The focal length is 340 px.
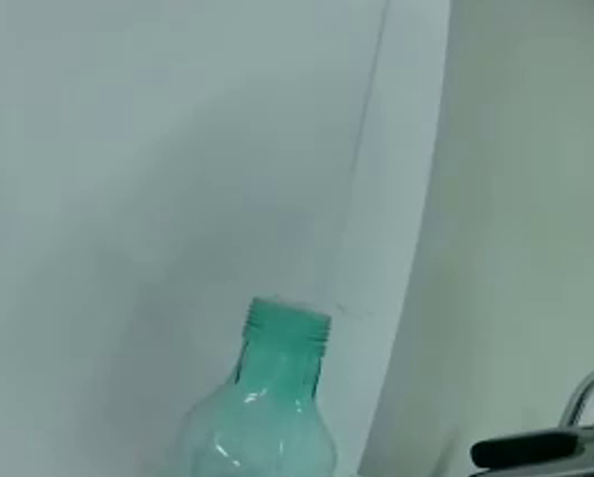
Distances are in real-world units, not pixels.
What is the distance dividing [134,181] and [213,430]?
0.911 feet

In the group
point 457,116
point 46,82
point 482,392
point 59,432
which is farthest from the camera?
point 457,116

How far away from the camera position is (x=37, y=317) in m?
0.318

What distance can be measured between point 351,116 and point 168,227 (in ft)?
0.803

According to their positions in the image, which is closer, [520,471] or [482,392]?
[520,471]

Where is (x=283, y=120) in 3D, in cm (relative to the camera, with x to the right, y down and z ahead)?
(-1.5, -13.5, 39.4)

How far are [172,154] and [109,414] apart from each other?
300 mm

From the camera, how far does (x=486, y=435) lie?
51.1 cm

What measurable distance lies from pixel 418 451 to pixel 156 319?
1.552ft

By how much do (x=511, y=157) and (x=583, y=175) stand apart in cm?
22.9

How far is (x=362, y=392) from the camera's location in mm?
356

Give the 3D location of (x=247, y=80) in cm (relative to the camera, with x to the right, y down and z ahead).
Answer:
(-5.6, -18.8, 39.7)

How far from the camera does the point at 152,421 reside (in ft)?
1.043

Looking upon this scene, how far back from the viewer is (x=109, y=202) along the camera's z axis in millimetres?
351

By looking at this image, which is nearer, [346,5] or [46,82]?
[46,82]

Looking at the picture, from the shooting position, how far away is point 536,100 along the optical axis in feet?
2.178

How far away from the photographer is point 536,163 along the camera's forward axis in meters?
0.630

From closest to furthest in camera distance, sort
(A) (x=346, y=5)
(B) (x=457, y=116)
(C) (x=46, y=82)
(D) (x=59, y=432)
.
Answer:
(D) (x=59, y=432) < (C) (x=46, y=82) < (A) (x=346, y=5) < (B) (x=457, y=116)

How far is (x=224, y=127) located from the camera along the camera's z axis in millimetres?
383

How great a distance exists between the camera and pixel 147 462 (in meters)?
0.307

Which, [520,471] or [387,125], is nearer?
[520,471]

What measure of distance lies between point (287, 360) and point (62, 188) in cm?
32.3

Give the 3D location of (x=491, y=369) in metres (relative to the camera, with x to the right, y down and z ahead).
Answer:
(0.352, 0.219, 0.534)
